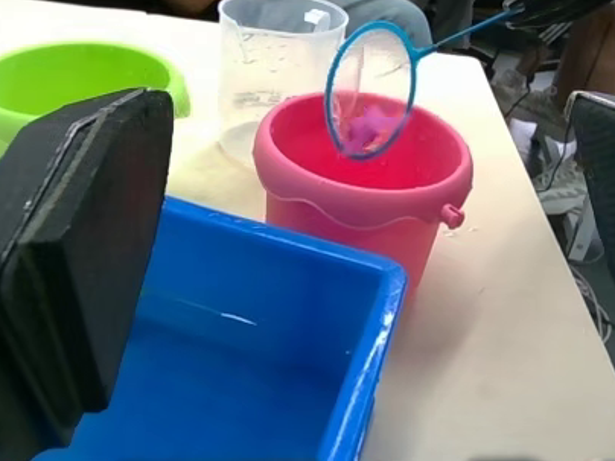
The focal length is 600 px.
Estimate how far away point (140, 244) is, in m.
0.083
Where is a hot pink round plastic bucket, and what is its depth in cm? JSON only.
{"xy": [385, 206], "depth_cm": 26.5}
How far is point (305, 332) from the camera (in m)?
0.257
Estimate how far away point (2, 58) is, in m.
0.341
